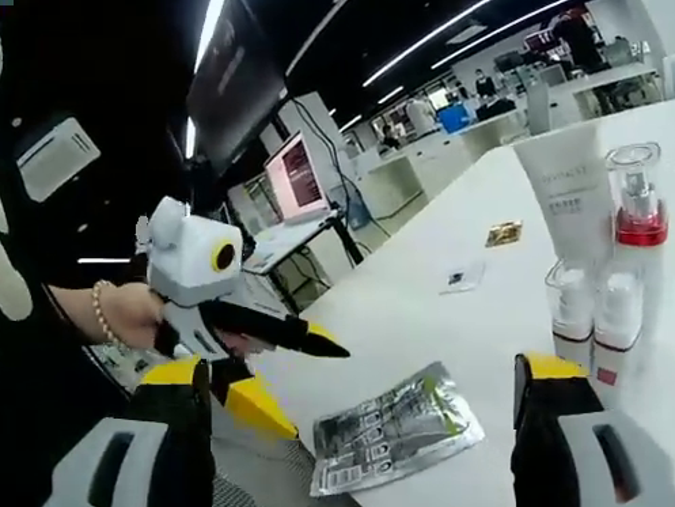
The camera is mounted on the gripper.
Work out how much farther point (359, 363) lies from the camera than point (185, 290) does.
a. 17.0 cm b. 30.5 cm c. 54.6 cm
a.
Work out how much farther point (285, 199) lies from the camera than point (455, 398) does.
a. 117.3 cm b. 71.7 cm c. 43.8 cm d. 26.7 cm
b.
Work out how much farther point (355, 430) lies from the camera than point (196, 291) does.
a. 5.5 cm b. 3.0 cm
a.
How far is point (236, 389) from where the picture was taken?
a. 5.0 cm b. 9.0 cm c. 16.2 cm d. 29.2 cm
c.
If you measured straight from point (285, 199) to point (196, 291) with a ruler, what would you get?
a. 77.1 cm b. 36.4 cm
a.
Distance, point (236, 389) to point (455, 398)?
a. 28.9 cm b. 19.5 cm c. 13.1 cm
b.
